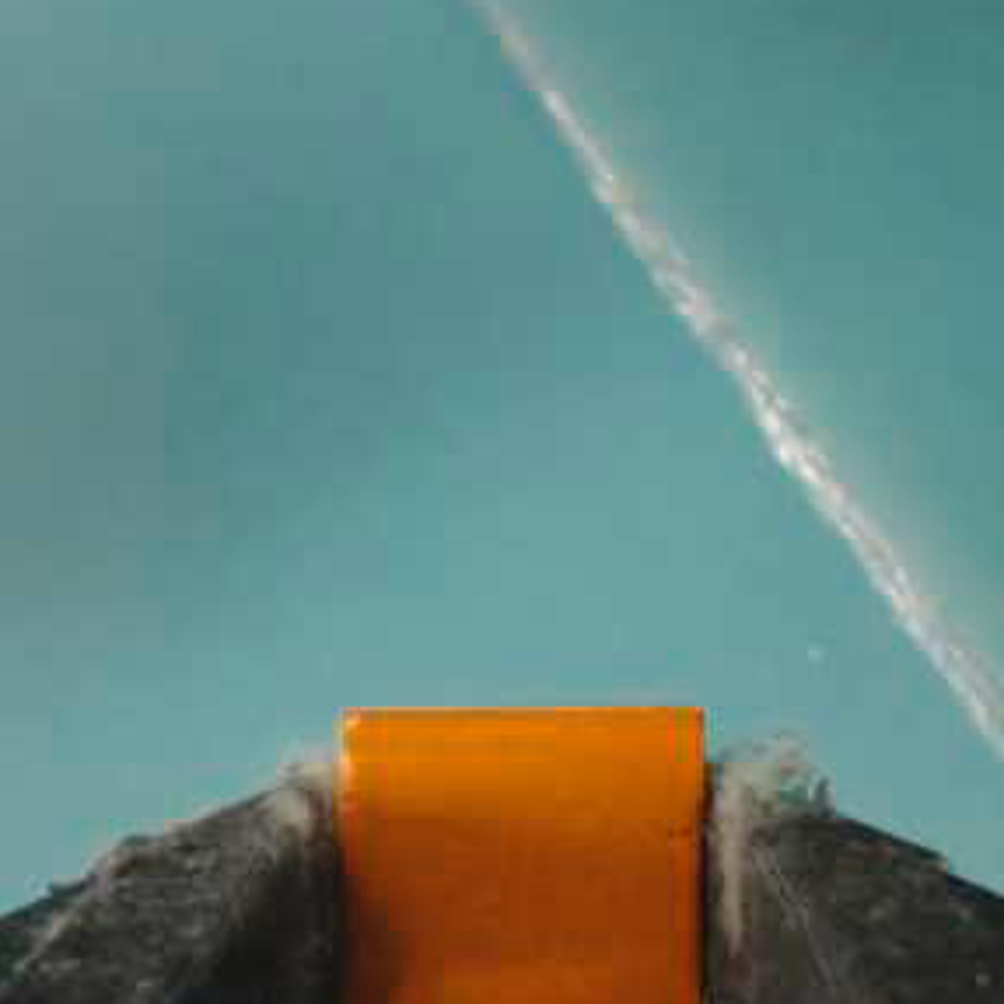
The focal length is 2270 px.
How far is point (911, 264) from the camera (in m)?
0.308
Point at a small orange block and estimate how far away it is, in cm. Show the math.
Location: (526, 883)
Opposite edges: (344, 886), (701, 886)
Apparent size = 701 - 344 = 357 px
Real size: about 2.2 cm
Depth = focal length * real size / apparent size = 2270 * 2.2 / 357 = 14.0 cm
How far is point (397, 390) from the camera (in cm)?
32.0
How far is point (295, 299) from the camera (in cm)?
32.1
